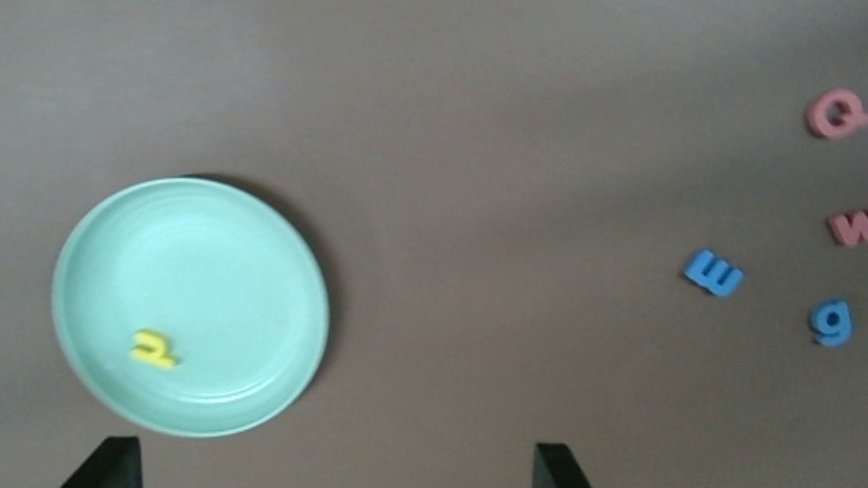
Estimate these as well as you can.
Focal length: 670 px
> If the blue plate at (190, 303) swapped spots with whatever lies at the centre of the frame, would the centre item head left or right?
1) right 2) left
2
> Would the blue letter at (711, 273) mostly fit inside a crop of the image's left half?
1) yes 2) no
2
